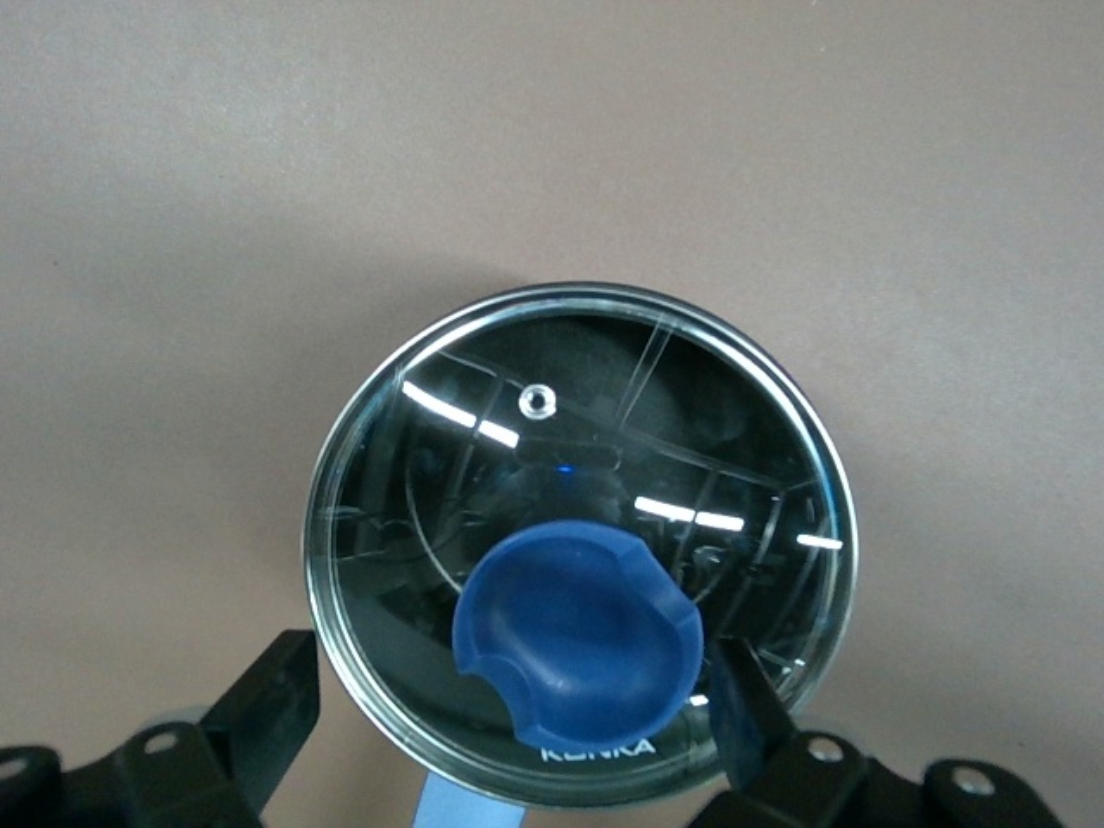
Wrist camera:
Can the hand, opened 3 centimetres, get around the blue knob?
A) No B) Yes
A
